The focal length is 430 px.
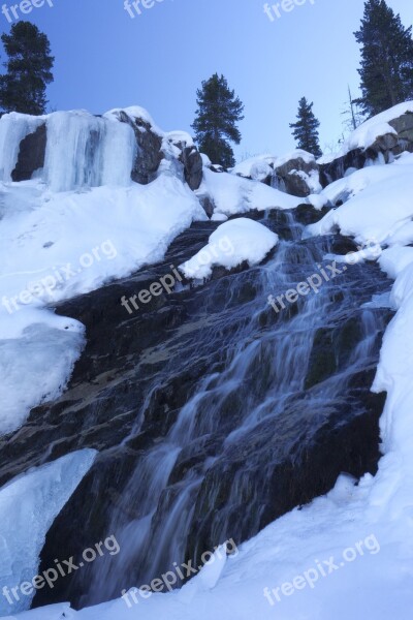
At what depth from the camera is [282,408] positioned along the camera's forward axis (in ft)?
18.0

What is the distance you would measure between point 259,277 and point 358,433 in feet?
23.2

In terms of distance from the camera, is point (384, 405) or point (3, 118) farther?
point (3, 118)

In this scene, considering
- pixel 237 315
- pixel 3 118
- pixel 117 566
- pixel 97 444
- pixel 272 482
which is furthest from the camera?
pixel 3 118

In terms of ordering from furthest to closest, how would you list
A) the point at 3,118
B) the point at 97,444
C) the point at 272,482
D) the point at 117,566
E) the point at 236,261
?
1. the point at 3,118
2. the point at 236,261
3. the point at 97,444
4. the point at 117,566
5. the point at 272,482

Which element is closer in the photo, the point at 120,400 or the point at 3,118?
the point at 120,400

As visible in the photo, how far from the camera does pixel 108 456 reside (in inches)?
233

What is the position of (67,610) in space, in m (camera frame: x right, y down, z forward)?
(-0.98, 2.12, 3.08)

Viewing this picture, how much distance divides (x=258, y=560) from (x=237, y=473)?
3.95 ft

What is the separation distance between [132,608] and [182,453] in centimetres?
259

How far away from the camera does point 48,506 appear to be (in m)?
5.33

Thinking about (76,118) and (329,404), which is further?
(76,118)

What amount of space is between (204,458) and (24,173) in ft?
50.4

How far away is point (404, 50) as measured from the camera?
2653 cm

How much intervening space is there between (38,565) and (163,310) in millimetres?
6151

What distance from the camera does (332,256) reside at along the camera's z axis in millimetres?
11297

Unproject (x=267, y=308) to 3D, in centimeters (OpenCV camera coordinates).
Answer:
(125, -3, 883)

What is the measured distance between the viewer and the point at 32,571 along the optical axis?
15.6 ft

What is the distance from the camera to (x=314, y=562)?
2.72 meters

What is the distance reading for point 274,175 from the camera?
82.3 feet

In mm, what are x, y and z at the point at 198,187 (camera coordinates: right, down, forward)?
(-350, -5531, 19641)

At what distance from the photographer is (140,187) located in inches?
669

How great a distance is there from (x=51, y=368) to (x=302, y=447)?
19.8 feet
